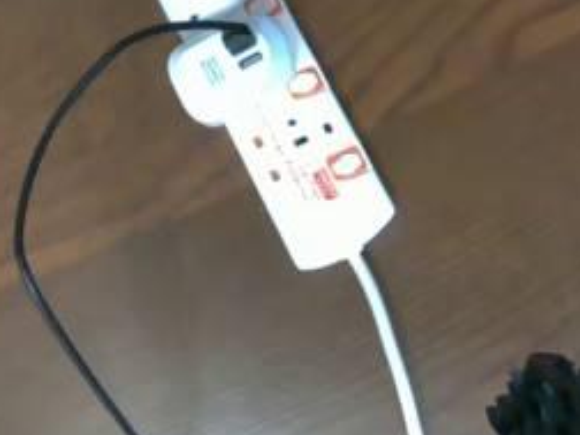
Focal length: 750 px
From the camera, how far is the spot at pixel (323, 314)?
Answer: 47.5 cm
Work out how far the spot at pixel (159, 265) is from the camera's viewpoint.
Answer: 48.0 cm
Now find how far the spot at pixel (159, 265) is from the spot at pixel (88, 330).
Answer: 6.4 cm
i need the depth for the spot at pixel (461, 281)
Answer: 47.3 cm
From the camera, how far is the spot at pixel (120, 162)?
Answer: 48.4 cm
